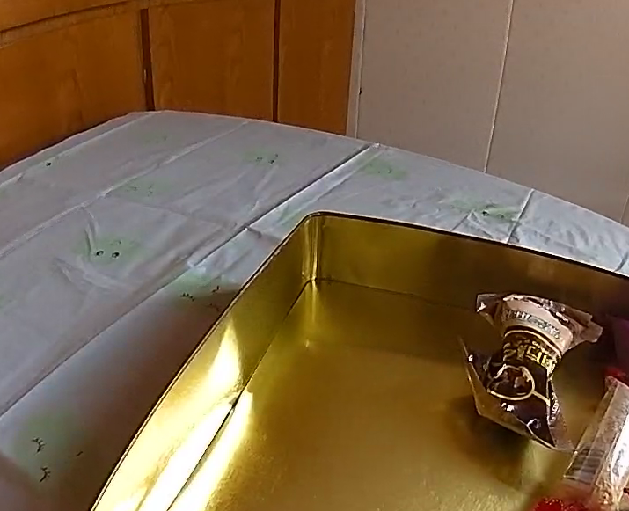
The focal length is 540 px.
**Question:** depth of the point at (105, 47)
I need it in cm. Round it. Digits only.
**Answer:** 75

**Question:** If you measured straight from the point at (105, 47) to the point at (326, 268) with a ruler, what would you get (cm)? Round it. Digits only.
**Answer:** 61

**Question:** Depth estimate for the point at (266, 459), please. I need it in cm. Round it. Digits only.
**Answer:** 23

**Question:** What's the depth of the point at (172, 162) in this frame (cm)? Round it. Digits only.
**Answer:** 56

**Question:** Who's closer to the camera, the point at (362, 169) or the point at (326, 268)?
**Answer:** point at (326, 268)

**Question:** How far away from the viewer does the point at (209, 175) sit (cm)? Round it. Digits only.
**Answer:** 53

